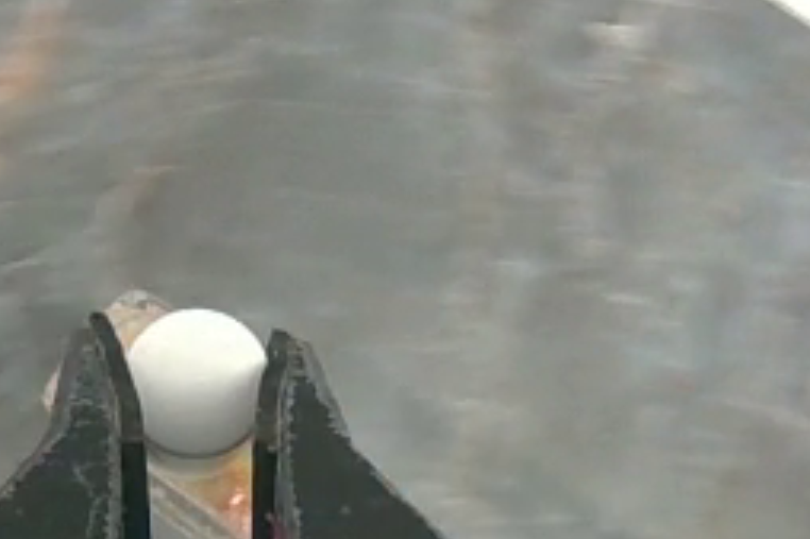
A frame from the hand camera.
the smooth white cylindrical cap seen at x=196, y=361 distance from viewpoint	13 centimeters
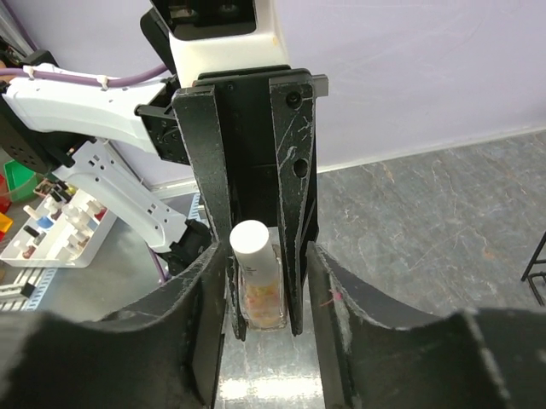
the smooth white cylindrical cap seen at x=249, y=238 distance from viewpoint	13 centimeters
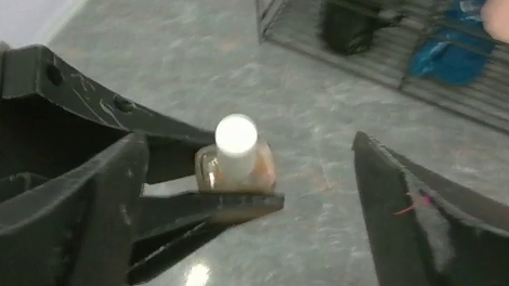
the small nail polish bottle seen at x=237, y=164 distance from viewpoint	16 centimeters
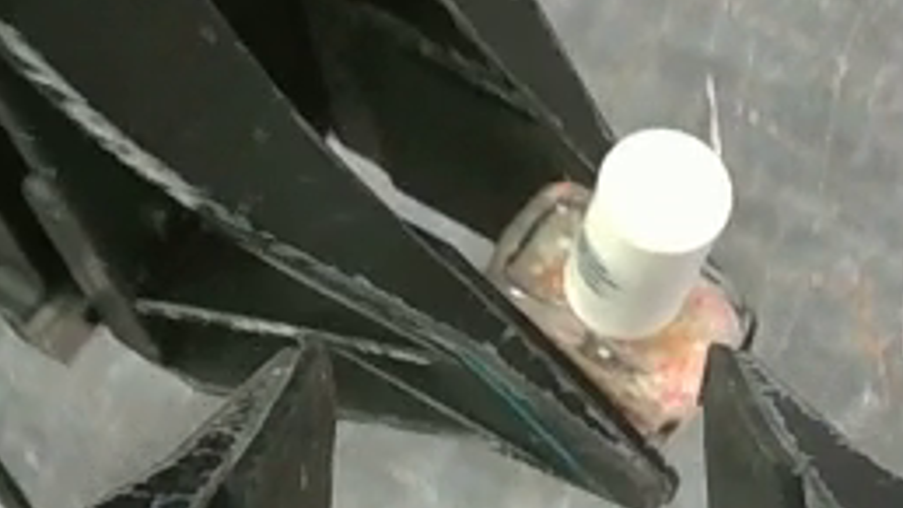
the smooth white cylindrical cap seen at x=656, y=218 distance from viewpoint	15 centimeters
